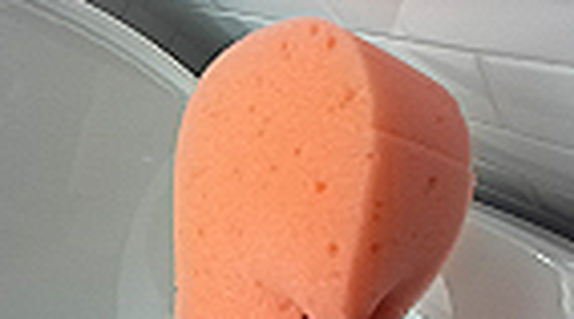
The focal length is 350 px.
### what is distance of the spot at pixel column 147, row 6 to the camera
20.1 inches

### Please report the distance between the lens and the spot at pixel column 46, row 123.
11.5 inches

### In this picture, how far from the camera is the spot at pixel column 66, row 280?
12.9 inches

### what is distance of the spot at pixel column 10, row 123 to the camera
10.9 inches

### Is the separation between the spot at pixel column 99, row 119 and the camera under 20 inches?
Yes

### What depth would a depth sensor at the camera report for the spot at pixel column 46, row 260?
12.4 inches

